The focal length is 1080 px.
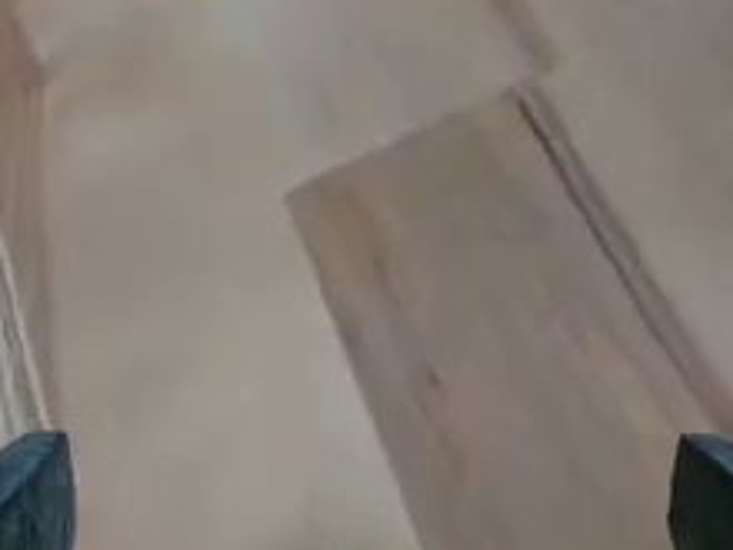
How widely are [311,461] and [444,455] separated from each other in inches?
0.71

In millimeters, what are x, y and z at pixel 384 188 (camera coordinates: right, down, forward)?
(2, -12, 158)

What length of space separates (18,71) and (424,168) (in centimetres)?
7.4

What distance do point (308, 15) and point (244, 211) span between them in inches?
1.33

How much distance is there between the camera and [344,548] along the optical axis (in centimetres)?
14.2

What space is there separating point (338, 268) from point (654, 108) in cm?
4.9

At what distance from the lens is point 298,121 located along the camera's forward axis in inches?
6.49

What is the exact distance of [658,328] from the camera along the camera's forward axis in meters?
0.142

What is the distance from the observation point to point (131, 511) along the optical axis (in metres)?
0.150

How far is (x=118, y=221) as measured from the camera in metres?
0.166

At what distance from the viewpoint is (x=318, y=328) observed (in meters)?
0.153

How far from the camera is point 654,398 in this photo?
0.457 feet

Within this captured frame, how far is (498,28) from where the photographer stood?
0.532 feet

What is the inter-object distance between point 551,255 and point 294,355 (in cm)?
3.8

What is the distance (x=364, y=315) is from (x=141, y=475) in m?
0.039

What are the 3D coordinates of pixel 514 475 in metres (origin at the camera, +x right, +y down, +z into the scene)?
(0.018, 0.025, 0.140)

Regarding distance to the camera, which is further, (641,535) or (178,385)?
(178,385)

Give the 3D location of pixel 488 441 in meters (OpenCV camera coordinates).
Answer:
(0.015, 0.022, 0.142)

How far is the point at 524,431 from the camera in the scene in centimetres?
14.2
